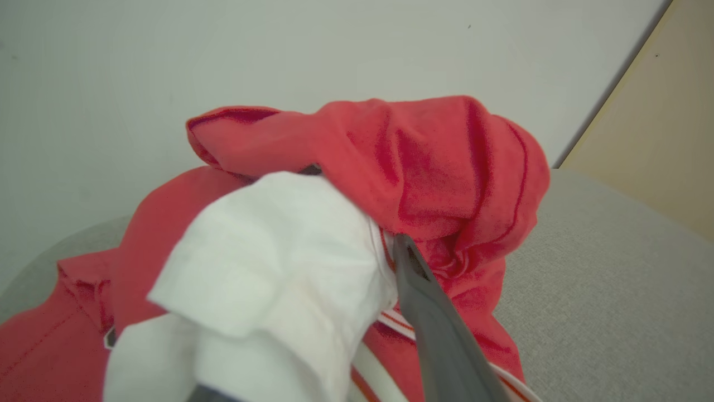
1. Compared with the spot at pixel column 140, row 76, is the spot at pixel column 423, row 43 closer to the camera?
a) Yes b) No
b
2. What depth would a depth sensor at the camera report for the spot at pixel column 126, row 124?
a) 11.5cm b) 7.6cm c) 26.3cm d) 17.4cm
c
3. Determine whether the spot at pixel column 435, row 77 or the spot at pixel column 68, row 111 is closer to the camera.
a) the spot at pixel column 68, row 111 b) the spot at pixel column 435, row 77
a
4. Checking: how far is the spot at pixel column 423, row 43 from the spot at pixel column 289, row 104?
a) 11.8cm b) 20.9cm
b
